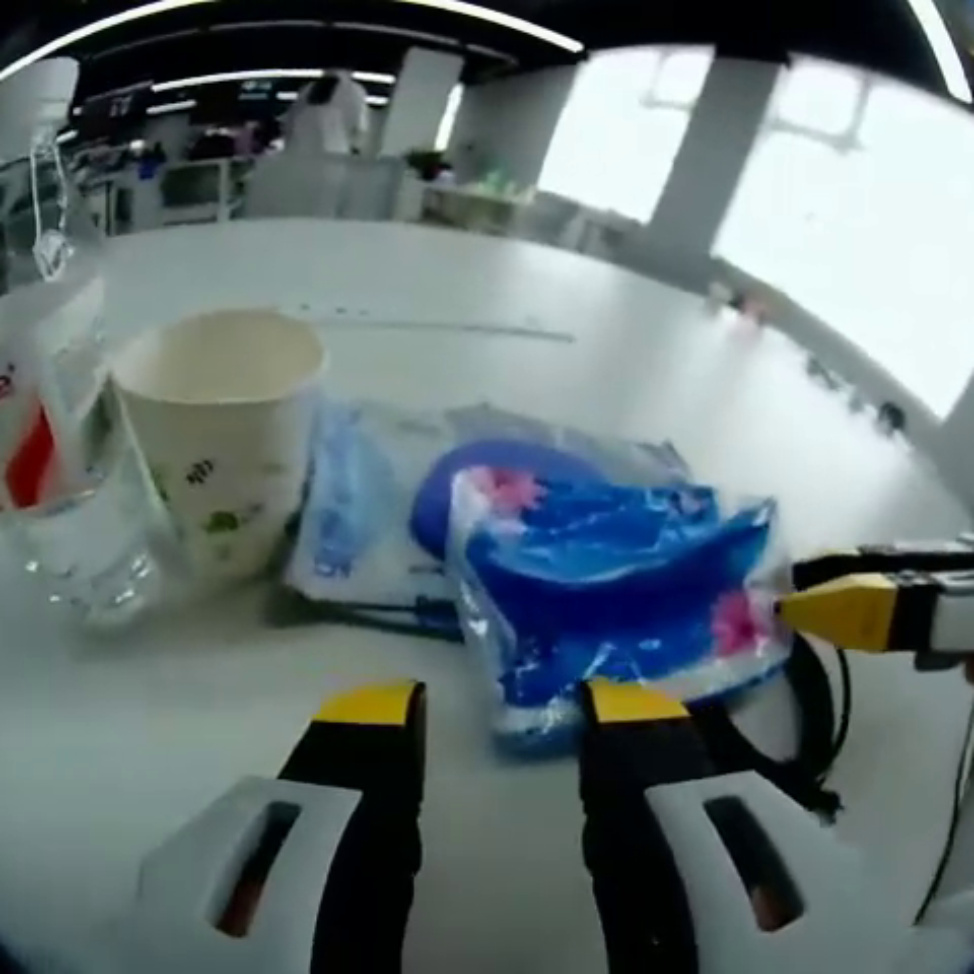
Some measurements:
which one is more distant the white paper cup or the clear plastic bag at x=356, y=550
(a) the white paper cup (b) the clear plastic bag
b
